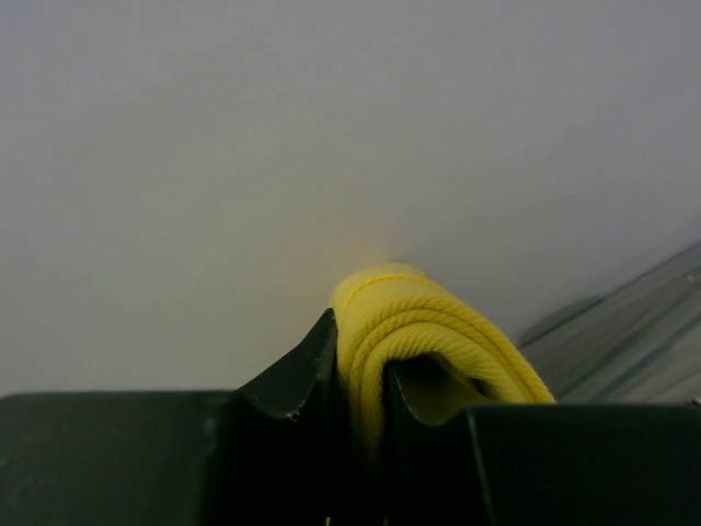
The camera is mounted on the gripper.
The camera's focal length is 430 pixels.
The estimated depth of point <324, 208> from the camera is 266 millimetres.
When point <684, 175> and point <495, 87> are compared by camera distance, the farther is point <684, 175>.
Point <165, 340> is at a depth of 265 millimetres.
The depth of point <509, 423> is 32 millimetres.
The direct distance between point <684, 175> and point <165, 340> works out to 477 millimetres.
